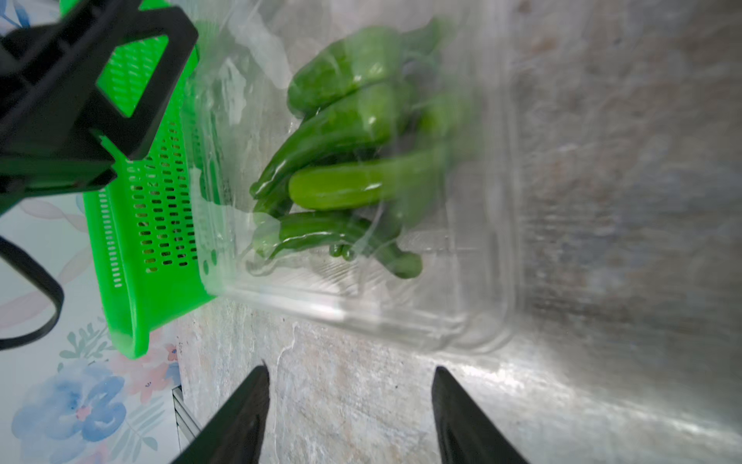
Prompt: How far away along the pointing direction is the green basket located at (140, 218) from the gripper fingertips, in cm? Leave out the unit.
Response: 13

Prompt: In order to align with the green basket located at (140, 218), should the arm translate left or right?
Response: left

Prompt: Please estimate how far the glossy pepper located at (361, 60) lies ahead of the gripper tips along its pointing axis. [cm] Leave out the unit.
Response: 6

